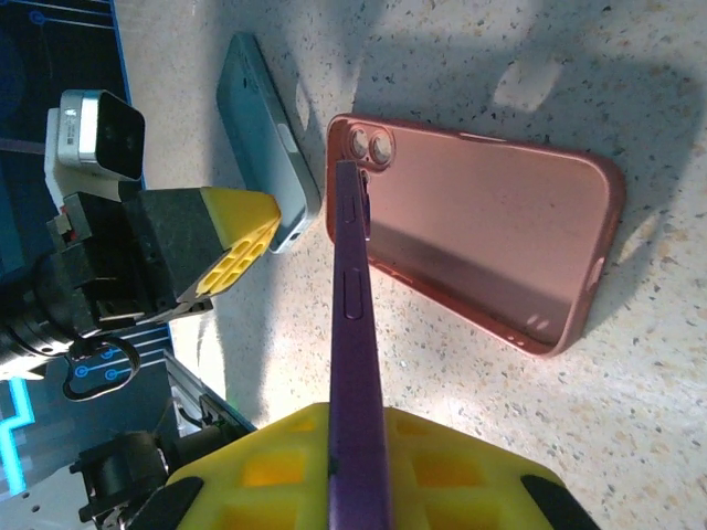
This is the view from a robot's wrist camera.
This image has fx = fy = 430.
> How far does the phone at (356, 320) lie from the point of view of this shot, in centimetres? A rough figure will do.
I'd say 9 cm.
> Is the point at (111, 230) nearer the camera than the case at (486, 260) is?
Nope.
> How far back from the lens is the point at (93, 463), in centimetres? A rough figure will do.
Close to 41 cm.
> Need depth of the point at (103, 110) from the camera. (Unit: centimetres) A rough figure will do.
Estimated at 23 cm.
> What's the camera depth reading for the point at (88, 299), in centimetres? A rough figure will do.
Depth: 20 cm.
